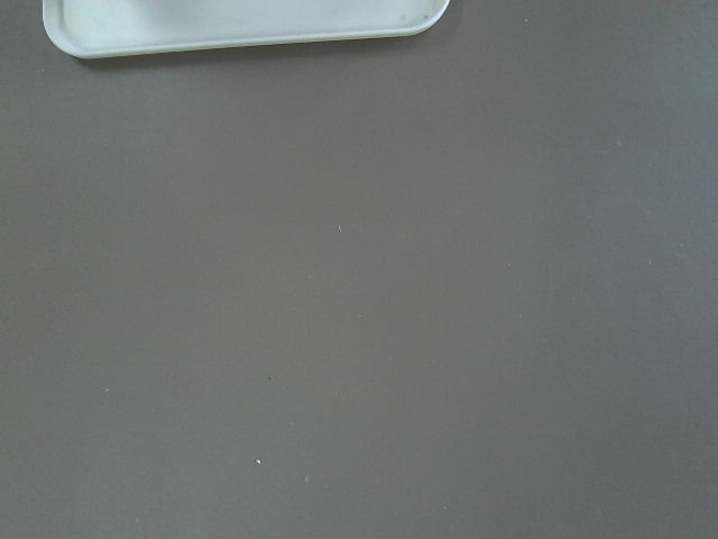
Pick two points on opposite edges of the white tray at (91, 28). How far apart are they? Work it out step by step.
Real size ≈ 28.2 cm
Edge pixels: (46, 29), (424, 29)
Apparent size = 424 − 46 = 378 px
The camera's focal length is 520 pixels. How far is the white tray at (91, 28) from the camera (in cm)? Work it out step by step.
Depth = focal length × real size ÷ apparent size = 520 × 28.2 ÷ 378 = 38.8 cm
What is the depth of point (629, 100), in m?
0.37
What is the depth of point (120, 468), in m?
0.39
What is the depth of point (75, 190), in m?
0.39
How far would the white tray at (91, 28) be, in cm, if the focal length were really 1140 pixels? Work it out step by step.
Depth = focal length × real size ÷ apparent size = 1140 × 28.2 ÷ 378 = 85.0 cm
